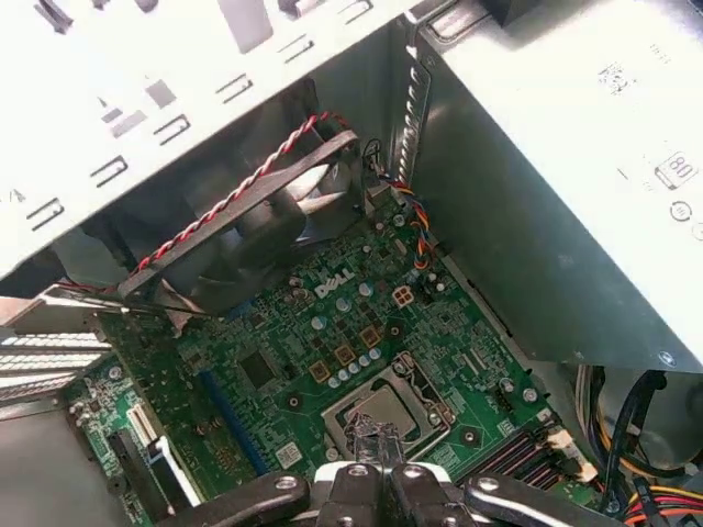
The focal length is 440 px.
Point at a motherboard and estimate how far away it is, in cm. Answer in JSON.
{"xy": [257, 390], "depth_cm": 27.1}
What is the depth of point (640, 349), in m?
0.149
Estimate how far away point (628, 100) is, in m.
0.139
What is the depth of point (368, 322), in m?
0.275
